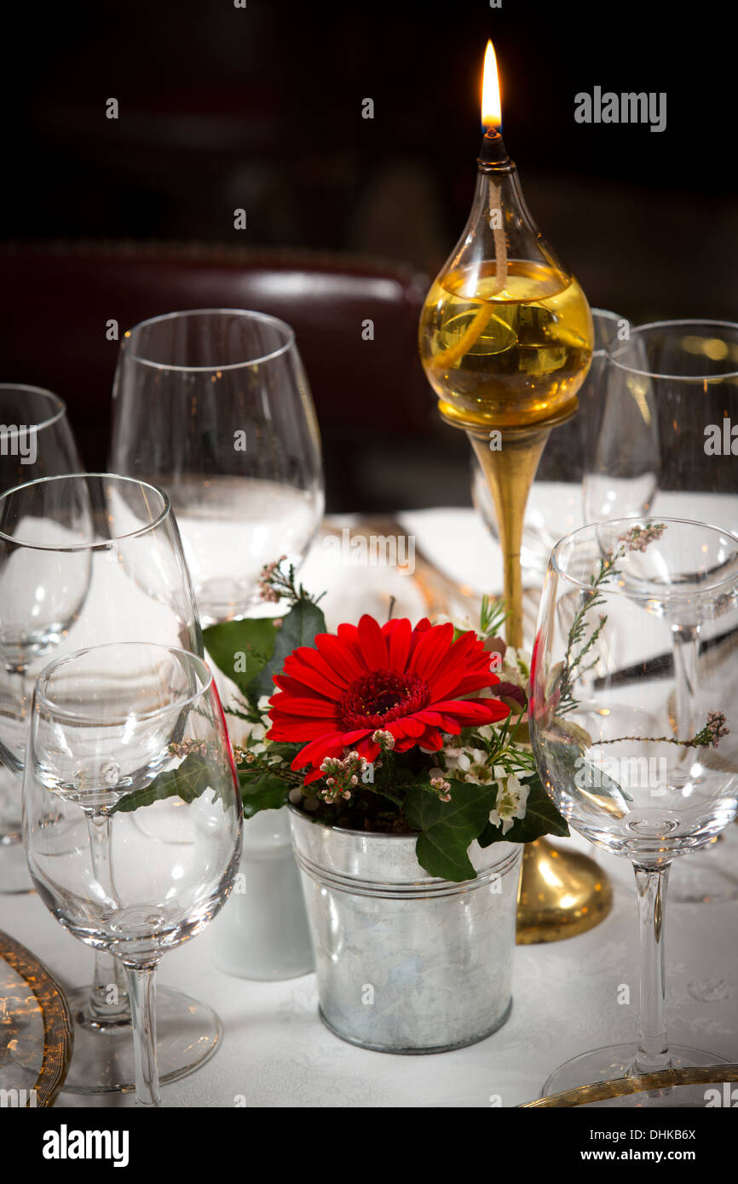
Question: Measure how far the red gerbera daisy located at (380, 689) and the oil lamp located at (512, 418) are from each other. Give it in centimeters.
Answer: around 15.6 centimeters

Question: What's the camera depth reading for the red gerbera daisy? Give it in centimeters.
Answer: around 87.4 centimeters

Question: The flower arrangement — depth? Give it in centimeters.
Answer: around 84.4 centimeters

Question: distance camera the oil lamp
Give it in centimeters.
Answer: around 95.5 centimeters

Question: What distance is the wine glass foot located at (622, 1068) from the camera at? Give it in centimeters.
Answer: around 89.0 centimeters

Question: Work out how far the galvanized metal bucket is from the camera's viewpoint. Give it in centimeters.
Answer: around 88.8 centimeters

